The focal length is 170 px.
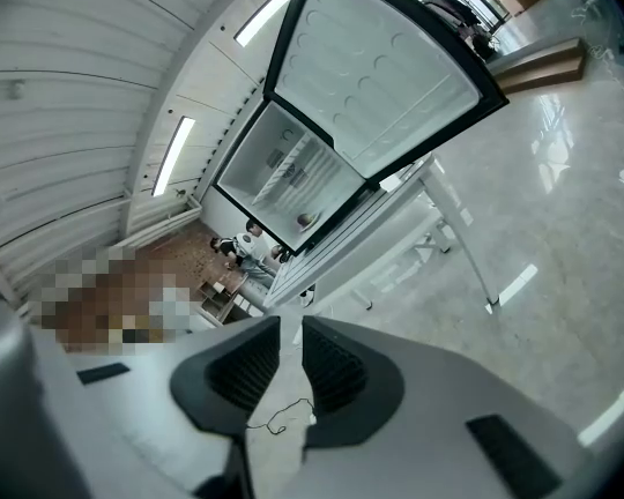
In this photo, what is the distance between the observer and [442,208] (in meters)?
0.494

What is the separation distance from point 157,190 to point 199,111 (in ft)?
4.286

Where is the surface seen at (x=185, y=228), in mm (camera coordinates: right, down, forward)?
(-2792, -439, 3268)

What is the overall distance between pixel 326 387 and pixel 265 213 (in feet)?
2.335

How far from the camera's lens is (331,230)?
0.681 meters

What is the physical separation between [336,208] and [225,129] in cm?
348.0

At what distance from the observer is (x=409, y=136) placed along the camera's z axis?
333mm

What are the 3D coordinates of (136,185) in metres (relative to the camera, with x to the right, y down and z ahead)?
(-2.312, -0.818, 1.565)

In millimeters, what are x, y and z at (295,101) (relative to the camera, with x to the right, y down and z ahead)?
(-40, -422, 397)

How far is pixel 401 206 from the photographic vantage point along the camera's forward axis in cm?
48.2

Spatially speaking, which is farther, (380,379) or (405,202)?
(405,202)

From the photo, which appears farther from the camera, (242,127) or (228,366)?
(242,127)

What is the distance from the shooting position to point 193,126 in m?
1.917

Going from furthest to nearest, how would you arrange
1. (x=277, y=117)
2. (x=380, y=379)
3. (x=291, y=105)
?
(x=277, y=117), (x=291, y=105), (x=380, y=379)

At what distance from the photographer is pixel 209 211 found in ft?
11.762

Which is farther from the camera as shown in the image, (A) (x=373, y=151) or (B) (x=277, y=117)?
(B) (x=277, y=117)

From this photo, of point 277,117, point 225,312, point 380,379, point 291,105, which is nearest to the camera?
point 380,379

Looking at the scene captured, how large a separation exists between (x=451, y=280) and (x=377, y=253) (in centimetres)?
65.9

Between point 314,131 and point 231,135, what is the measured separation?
11.346 ft

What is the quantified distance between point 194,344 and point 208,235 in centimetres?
422.8

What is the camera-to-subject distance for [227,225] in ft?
12.159

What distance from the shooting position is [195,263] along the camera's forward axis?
3006 mm

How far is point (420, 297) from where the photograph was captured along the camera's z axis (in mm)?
1070
